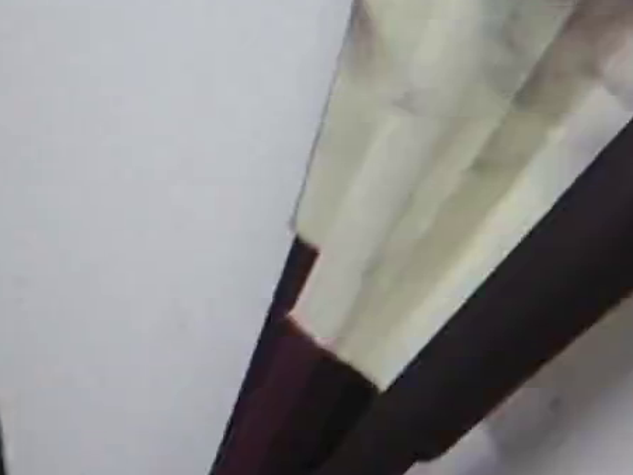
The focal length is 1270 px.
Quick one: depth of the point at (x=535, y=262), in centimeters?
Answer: 16.6 cm.
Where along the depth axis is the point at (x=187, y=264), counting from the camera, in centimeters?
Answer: 27.3 cm.
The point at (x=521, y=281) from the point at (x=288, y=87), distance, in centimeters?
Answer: 9.4 cm.
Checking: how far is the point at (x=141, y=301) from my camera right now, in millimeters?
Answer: 285 mm.
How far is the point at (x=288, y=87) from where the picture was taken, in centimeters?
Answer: 24.9 cm.
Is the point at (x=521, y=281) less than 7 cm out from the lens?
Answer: No.
